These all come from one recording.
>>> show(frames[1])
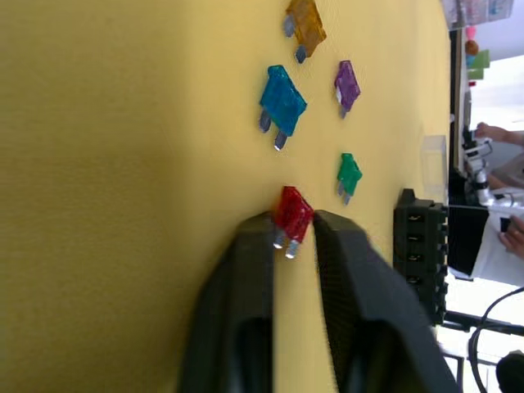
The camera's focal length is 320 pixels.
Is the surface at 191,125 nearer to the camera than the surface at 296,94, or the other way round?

The surface at 191,125.

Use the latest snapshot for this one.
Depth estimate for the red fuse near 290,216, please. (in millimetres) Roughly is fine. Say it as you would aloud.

One hundred one millimetres.

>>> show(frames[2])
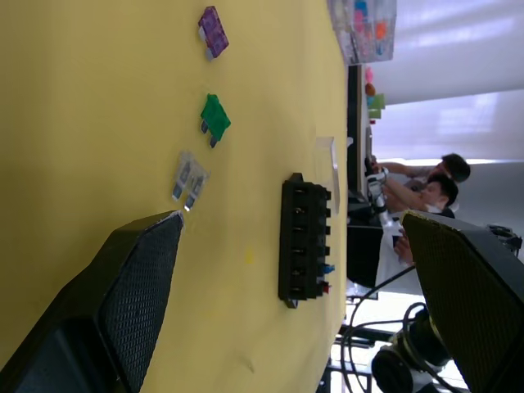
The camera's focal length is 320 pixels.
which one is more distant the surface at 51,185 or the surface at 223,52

The surface at 223,52.

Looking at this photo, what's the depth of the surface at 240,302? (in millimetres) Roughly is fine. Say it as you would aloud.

One hundred eighty millimetres.

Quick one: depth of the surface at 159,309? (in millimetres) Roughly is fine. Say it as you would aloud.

Eighty-one millimetres.

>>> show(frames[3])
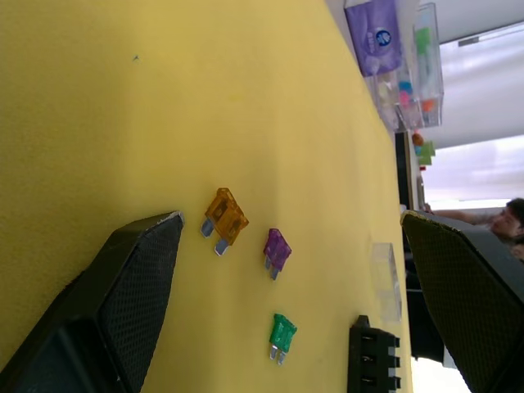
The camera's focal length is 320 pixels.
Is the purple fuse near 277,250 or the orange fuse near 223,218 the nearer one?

The orange fuse.

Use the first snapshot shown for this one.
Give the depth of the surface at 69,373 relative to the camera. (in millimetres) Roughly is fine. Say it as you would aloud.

Forty-eight millimetres.

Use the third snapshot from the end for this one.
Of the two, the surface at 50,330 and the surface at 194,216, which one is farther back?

The surface at 194,216.

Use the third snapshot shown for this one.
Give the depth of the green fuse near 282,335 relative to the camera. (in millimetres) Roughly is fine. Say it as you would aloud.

One hundred forty-six millimetres.

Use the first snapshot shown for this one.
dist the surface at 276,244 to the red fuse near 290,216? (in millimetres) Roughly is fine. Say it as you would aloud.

Ten millimetres.

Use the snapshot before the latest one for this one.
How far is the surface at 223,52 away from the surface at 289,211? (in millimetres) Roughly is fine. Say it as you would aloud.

One hundred twenty-nine millimetres.

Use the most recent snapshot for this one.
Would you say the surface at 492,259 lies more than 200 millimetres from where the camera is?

Nope.

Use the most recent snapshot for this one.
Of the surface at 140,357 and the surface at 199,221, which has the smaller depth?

The surface at 140,357.

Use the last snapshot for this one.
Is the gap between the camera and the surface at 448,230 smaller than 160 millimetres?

Yep.

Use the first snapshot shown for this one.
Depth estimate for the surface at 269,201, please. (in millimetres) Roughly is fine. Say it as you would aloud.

Ninety-five millimetres.

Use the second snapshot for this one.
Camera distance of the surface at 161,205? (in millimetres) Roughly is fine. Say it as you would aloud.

One hundred fifteen millimetres.

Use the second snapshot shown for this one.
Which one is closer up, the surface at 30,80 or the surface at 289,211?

The surface at 30,80.

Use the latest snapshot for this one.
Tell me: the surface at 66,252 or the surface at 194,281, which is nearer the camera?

The surface at 66,252.

